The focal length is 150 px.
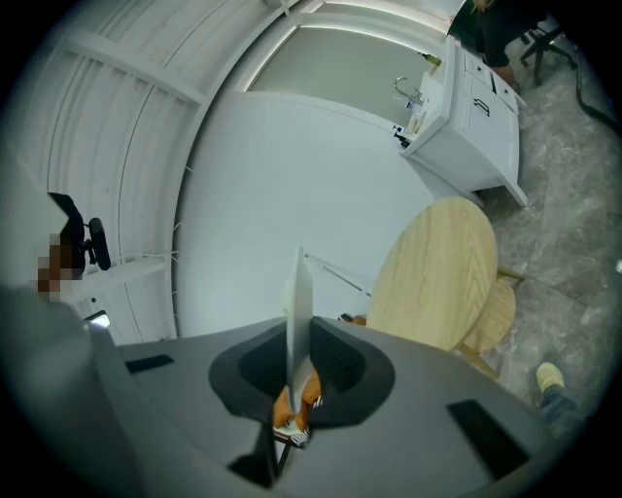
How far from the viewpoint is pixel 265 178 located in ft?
3.013

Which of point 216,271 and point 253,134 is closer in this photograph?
point 253,134

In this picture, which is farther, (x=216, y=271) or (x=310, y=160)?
(x=216, y=271)

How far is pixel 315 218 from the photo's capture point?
91.3 centimetres

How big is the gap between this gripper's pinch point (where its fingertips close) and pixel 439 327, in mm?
246

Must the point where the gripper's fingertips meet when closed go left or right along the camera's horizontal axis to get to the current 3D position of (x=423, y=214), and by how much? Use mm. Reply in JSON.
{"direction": "right", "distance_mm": 369}

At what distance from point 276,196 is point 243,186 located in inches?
10.91

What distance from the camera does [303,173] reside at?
2.868 feet

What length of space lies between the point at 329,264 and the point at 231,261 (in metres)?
0.760

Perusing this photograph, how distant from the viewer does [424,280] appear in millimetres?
290

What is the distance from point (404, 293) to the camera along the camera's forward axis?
0.350 m

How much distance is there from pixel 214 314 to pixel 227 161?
139.0cm

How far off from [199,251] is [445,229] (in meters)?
1.565

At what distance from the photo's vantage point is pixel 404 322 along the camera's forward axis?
0.950 ft

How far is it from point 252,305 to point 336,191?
1.075 m

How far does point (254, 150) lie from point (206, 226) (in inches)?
28.05

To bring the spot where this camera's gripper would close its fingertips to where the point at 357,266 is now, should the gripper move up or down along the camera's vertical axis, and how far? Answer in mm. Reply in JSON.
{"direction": "down", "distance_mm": 72}

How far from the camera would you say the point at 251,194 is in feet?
3.125

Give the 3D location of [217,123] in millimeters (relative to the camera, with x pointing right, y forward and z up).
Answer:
(-819, 897, 1064)

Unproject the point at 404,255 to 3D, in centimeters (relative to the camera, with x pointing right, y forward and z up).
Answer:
(30.3, 44.1, -2.6)

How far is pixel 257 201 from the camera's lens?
3.137ft

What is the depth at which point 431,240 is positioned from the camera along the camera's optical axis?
12.64 inches

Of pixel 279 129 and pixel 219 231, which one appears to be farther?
pixel 219 231

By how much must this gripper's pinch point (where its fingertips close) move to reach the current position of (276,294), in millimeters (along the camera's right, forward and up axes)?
(-265, 942, -294)

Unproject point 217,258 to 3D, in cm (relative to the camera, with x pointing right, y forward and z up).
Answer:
(-79.5, 109.3, -8.9)
